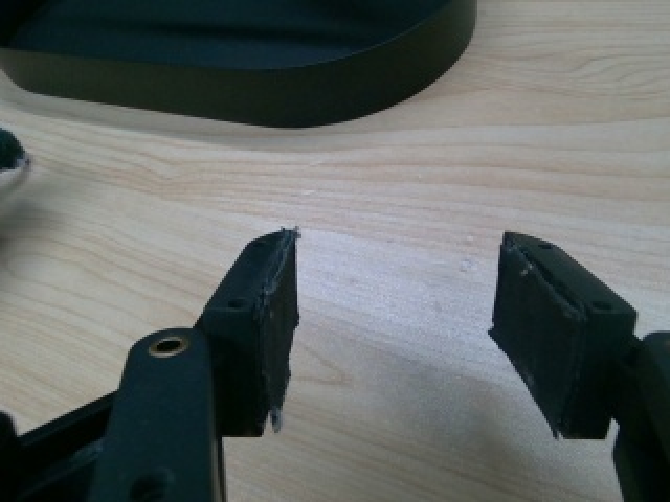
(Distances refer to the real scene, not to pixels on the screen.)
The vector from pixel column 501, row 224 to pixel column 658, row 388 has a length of 9.6 centimetres.
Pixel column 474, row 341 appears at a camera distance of 13.1 centimetres.
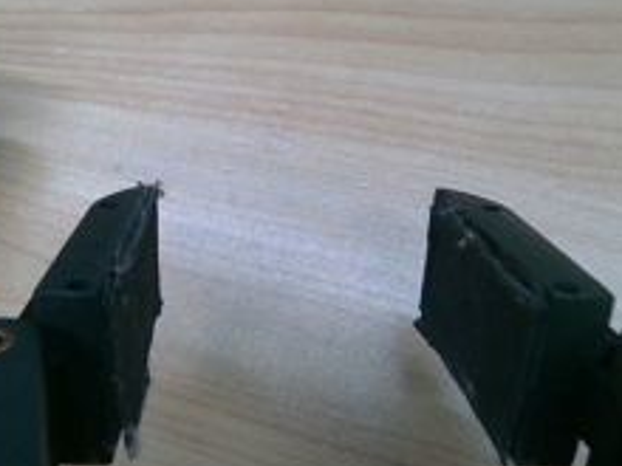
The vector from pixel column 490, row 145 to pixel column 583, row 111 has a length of 2.3 centimetres.
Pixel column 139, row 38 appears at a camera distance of 15.8 centimetres.
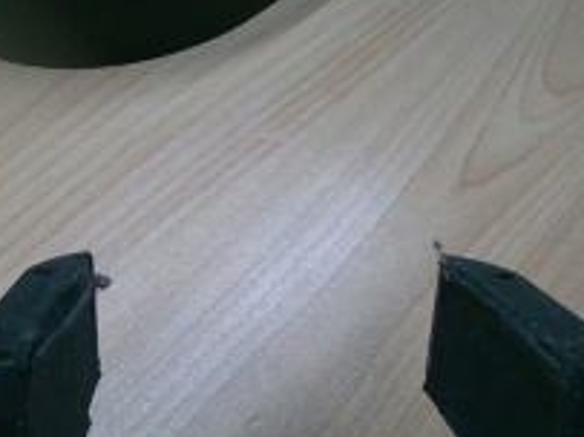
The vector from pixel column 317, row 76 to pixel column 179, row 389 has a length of 11.0 centimetres.
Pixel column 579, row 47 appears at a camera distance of 20.6 centimetres.
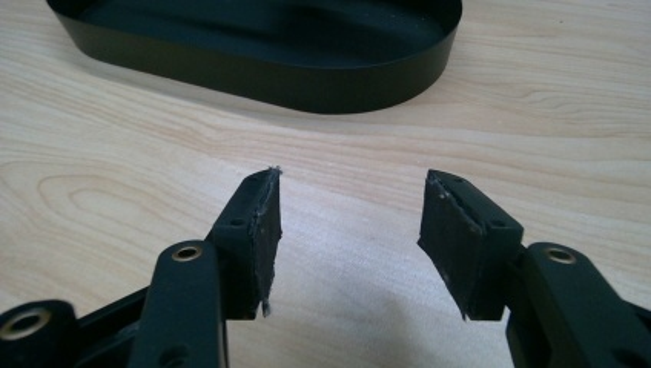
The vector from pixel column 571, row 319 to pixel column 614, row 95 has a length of 20.4 centimetres.
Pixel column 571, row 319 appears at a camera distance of 5.1 centimetres.
